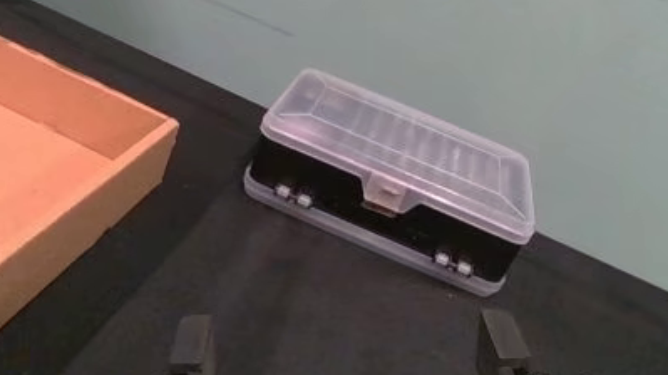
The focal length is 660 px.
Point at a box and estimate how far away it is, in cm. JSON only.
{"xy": [385, 176], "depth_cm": 34.6}
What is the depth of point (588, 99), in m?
0.64
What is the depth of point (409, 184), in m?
0.34
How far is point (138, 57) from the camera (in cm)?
46.7
